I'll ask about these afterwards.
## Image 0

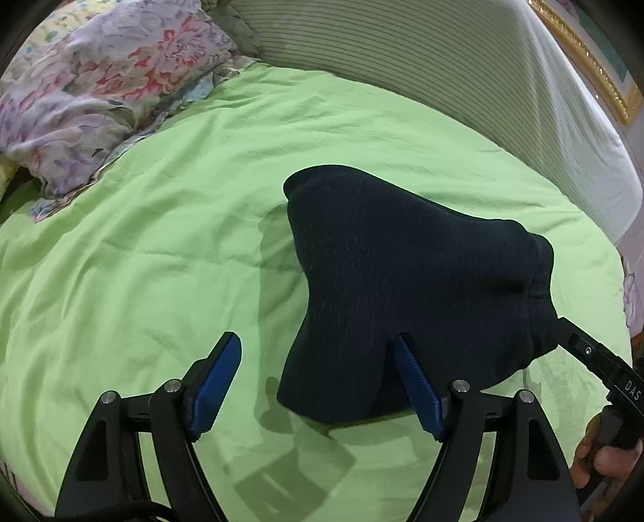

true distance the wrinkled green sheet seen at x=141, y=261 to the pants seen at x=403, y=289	0.21m
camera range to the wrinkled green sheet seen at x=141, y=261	0.18m
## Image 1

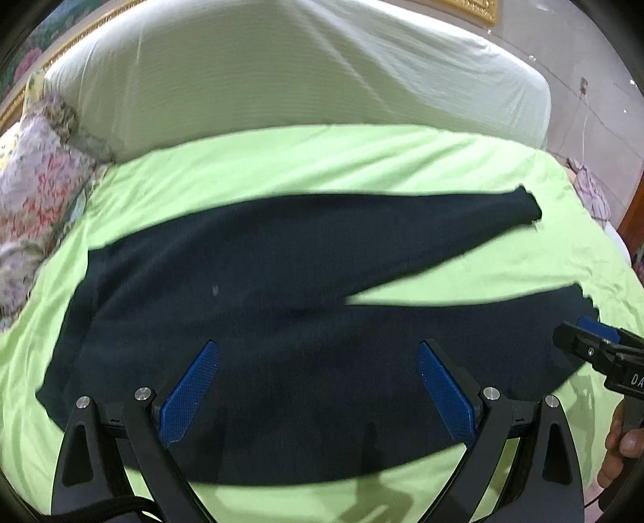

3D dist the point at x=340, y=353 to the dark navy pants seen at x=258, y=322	0.08m
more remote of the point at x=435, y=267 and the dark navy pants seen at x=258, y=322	the point at x=435, y=267
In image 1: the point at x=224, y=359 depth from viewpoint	0.19m
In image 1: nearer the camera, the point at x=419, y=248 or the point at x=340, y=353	the point at x=340, y=353
